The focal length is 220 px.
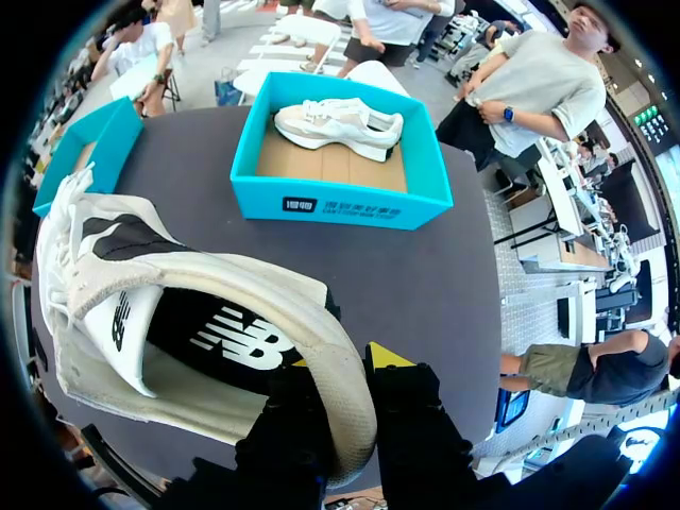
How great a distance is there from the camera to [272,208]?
360 millimetres

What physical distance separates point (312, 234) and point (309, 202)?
0.298 ft

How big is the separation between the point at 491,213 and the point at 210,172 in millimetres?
2159

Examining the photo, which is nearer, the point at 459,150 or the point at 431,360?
the point at 431,360

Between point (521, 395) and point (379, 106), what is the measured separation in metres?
2.311

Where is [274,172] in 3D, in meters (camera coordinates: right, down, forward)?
(-0.168, -0.186, 0.423)

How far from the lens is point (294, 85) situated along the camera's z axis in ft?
1.208

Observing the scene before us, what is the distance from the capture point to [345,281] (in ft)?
1.407

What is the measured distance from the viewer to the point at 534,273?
1890mm

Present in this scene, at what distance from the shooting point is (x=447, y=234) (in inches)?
21.13

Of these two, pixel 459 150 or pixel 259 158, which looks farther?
pixel 459 150

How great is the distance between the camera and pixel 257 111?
0.304 m

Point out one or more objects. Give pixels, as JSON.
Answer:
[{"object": "black insole", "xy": [218, 340]}]

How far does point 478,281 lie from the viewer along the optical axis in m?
0.542

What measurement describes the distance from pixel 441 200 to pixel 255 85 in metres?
1.160

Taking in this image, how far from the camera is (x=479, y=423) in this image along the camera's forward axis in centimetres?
45.8

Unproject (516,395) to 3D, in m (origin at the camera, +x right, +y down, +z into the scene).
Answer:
(1.411, 1.170, 1.296)

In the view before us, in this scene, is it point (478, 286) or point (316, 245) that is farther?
point (478, 286)
